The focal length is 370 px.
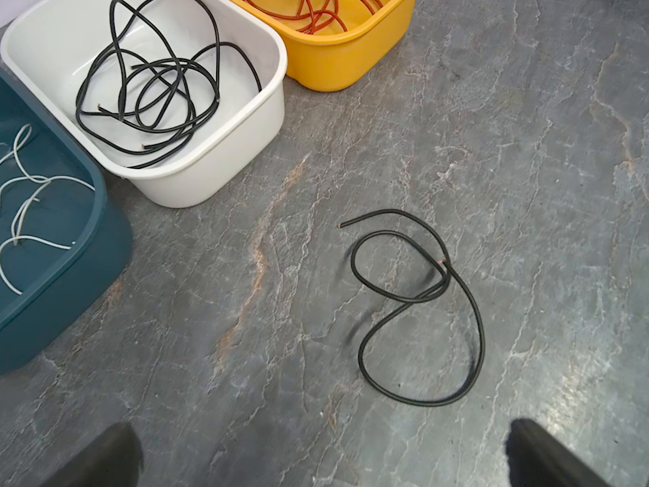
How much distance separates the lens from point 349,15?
389 mm

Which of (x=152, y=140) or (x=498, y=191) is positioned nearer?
(x=498, y=191)

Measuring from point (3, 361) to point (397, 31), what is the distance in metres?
0.393

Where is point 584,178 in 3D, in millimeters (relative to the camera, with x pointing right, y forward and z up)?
(208, 302, 49)

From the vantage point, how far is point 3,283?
0.285 meters

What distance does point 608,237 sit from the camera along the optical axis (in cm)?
28.1

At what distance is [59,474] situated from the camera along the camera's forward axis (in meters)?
0.073

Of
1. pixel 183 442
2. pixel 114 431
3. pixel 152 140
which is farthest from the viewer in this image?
pixel 152 140

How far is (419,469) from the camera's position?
0.228 metres

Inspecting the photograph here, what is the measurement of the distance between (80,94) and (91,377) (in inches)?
10.21

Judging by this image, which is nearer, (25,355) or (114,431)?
(114,431)

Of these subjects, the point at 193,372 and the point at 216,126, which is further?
the point at 216,126

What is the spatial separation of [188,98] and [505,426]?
353 mm

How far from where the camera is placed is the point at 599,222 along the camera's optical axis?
0.286 m

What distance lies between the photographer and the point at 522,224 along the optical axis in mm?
289

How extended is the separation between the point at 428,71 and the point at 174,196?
258 mm

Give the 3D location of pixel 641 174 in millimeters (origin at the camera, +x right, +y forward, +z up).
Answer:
(251, 301, 52)

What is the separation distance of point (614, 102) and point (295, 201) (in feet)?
0.960

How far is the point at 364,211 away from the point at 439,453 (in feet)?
0.537

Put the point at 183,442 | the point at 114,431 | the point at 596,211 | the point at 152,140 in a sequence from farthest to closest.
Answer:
the point at 152,140, the point at 596,211, the point at 183,442, the point at 114,431

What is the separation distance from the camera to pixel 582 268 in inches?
10.74

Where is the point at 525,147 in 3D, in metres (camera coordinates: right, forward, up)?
(0.170, 0.317, 0.077)

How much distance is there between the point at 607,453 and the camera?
0.746 feet
